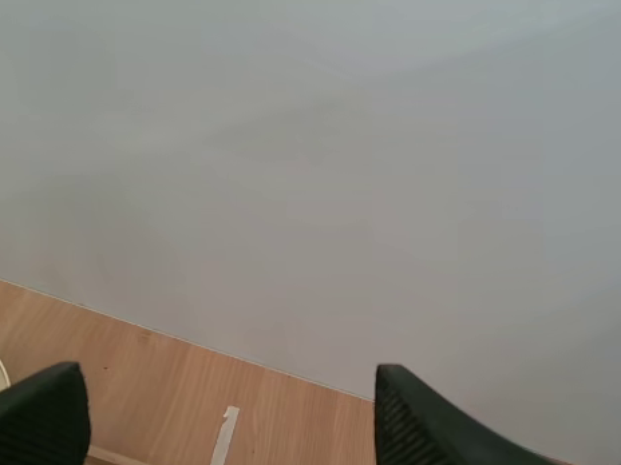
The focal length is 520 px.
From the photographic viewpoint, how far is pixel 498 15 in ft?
1.051

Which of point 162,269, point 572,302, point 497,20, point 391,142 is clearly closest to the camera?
point 497,20

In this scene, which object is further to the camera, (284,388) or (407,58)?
(284,388)

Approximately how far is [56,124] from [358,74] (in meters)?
0.242

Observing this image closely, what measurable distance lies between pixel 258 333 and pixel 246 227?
13.2cm

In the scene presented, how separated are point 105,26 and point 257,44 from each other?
10.8 cm

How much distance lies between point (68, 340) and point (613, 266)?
0.496 metres

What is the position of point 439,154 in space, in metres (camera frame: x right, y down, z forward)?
(0.093, -0.056, 0.379)

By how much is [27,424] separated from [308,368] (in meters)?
0.471

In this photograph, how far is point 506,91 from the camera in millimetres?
347

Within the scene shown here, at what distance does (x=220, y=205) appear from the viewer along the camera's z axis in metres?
0.433

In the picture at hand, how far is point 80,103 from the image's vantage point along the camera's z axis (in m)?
0.394

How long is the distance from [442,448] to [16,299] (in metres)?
0.549

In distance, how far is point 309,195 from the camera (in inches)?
16.36

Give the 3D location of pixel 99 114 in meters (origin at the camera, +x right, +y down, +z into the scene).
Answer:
(-0.164, -0.092, 0.397)

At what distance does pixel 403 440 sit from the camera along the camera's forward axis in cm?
9.4

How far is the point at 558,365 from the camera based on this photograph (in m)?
0.491

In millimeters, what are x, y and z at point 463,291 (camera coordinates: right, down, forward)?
(132, 52, 453)

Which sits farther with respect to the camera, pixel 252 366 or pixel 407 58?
pixel 252 366

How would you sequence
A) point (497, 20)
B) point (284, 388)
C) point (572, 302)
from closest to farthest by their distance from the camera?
point (497, 20) → point (572, 302) → point (284, 388)

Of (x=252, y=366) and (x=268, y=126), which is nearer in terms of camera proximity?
(x=268, y=126)

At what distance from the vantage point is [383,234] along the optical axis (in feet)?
1.405

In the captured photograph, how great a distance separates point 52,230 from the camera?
0.477m
